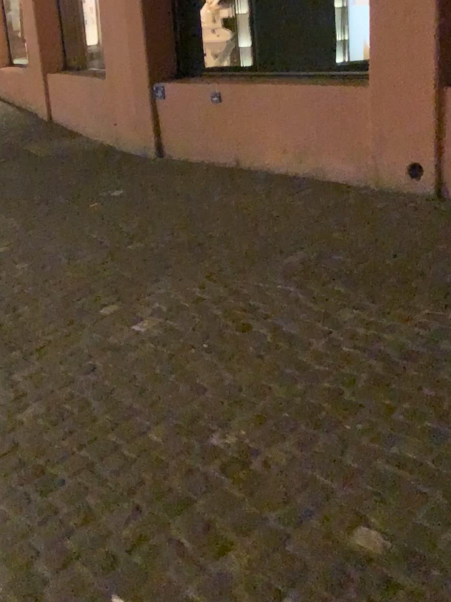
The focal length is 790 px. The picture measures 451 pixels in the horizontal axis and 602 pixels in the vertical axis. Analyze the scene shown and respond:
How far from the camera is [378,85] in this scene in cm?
484

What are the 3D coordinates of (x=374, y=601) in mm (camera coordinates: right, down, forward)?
(320, 647, 1795)

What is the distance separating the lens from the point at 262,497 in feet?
7.17

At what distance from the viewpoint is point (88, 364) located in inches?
121

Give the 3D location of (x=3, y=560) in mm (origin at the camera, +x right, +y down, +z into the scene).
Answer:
(-569, 662, 2074)

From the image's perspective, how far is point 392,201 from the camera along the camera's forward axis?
4609 millimetres

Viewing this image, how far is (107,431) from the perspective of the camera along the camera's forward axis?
8.51 feet

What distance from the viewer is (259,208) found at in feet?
15.6

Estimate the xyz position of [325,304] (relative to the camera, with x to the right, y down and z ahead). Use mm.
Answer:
(417, 14, 3327)

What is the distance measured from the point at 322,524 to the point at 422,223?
8.03ft

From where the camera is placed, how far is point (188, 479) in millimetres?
2300

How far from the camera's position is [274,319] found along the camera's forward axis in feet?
10.6

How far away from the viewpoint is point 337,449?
7.71 ft

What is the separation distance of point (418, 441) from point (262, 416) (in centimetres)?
49
